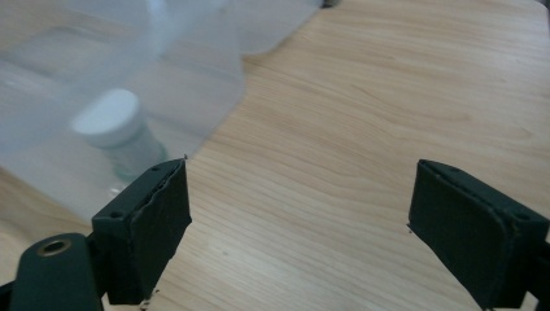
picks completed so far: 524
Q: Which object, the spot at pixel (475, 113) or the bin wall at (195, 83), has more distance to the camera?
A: The spot at pixel (475, 113)
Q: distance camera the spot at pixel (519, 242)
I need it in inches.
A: 2.4 in
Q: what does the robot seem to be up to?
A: it looks like it's doing some kind of pick and place with a bottle and a bin, though nothing is in its grip right now.
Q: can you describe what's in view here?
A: a gripper with two dark fingers is open above a light wood-grain table. on the left there's a clear plastic bin with a small white-capped bottle in it, and part of another clear container shows near the top.
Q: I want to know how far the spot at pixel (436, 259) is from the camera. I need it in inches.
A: 6.4 in
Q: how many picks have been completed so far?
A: 524 picks
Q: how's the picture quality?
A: it's a bit soft and blurry, especially toward the upper left.
